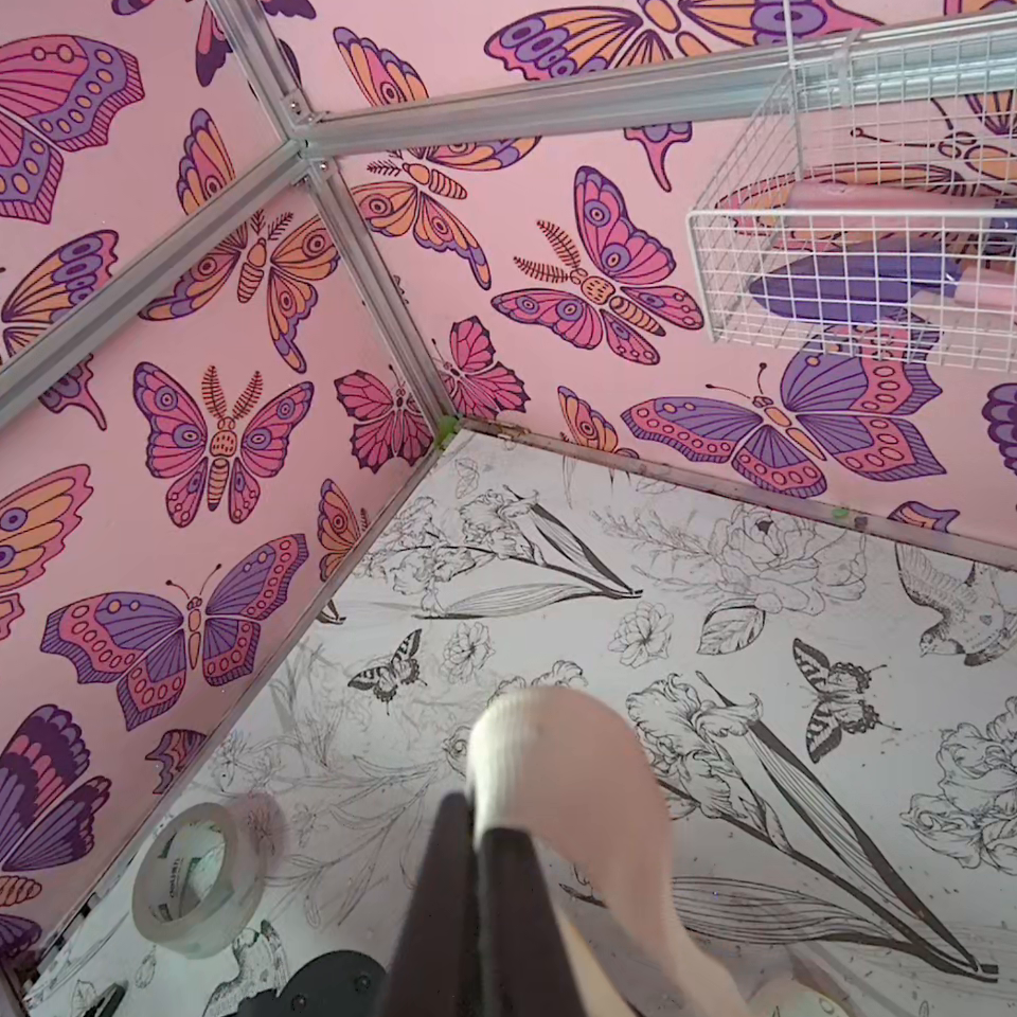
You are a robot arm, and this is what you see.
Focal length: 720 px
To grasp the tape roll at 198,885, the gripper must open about 11.0 centimeters.
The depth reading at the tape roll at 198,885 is 65.0 centimeters.
